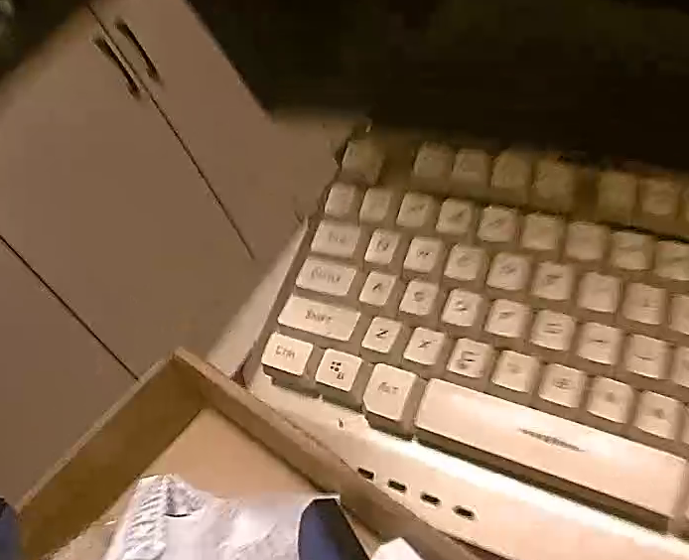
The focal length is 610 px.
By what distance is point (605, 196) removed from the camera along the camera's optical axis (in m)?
0.22

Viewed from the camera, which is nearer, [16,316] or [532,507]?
[532,507]

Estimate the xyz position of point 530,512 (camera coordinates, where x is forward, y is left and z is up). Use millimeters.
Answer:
(193, -68, -75)

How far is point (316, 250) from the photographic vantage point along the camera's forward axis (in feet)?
0.87

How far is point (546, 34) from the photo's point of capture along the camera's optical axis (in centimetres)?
20.8

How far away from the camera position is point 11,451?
85.6 centimetres

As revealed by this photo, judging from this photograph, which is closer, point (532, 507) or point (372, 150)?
point (532, 507)

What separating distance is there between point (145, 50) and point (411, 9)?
2.843 ft

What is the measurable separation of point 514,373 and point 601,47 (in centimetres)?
12.2

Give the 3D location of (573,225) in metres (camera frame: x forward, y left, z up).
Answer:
(0.224, -0.089, 0.022)

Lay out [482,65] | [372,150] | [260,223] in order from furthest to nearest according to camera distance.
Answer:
[260,223] > [372,150] > [482,65]

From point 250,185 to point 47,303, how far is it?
48.6 centimetres

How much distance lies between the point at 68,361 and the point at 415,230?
836 mm

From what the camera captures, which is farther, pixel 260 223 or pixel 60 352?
pixel 260 223

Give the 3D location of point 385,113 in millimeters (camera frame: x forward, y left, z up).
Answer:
(273, -22, 75)

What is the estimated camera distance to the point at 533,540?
0.615 feet

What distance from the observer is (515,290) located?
0.726ft

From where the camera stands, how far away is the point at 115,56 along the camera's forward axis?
35.90 inches

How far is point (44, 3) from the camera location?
82.0 centimetres

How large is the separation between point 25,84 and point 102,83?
0.14 metres

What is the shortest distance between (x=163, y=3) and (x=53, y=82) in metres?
0.27

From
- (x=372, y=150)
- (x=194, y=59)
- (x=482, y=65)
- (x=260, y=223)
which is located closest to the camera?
(x=482, y=65)

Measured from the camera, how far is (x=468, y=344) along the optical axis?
0.22 meters
